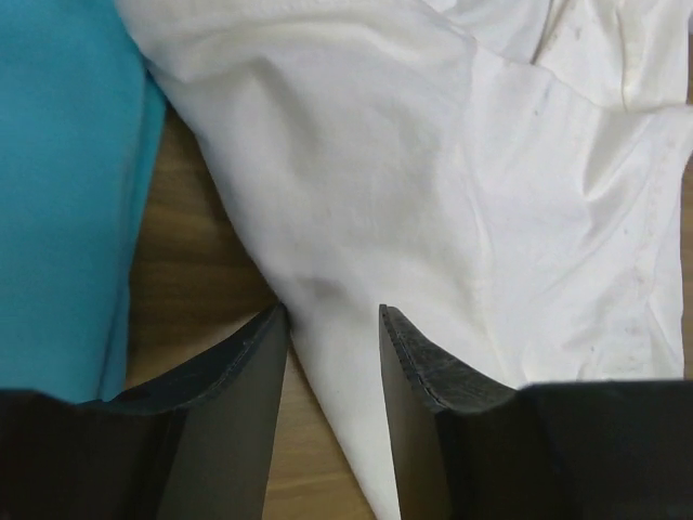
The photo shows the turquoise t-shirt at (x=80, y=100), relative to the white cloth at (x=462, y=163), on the left.
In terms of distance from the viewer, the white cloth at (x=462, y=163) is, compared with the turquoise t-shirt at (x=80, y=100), farther.
